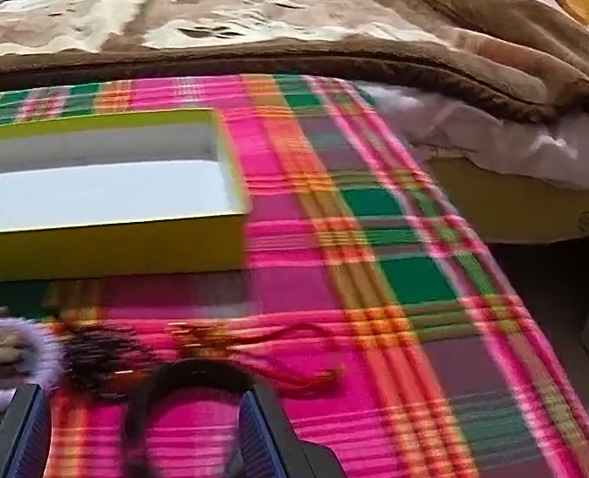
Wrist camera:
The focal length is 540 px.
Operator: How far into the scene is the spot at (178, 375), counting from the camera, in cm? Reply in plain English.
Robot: The distance from the camera to the spot at (178, 375) comes out to 20.4 cm.
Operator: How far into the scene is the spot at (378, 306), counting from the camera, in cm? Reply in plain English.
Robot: The distance from the camera to the spot at (378, 306) comes out to 26.5 cm.
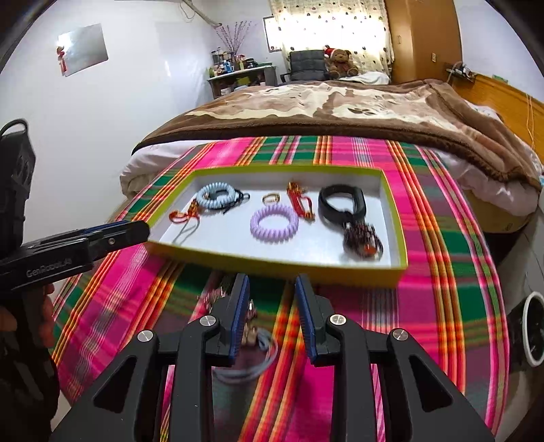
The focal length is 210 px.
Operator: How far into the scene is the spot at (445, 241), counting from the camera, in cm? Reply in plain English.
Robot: The distance from the camera to the spot at (445, 241) comes out to 17.3 cm.
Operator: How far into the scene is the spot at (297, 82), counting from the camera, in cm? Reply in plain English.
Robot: The distance from the camera to the spot at (297, 82) comes out to 174.4 cm.
